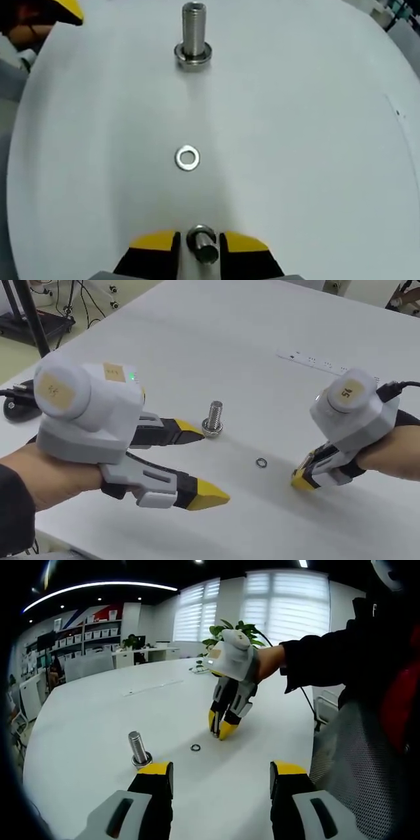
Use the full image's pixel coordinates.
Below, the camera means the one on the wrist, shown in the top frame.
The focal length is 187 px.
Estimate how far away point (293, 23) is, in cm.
21.1
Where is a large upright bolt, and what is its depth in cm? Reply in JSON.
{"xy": [193, 35], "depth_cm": 13.3}
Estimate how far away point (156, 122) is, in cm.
15.1
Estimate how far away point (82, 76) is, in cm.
17.4
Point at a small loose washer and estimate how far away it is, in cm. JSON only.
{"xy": [187, 158], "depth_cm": 14.1}
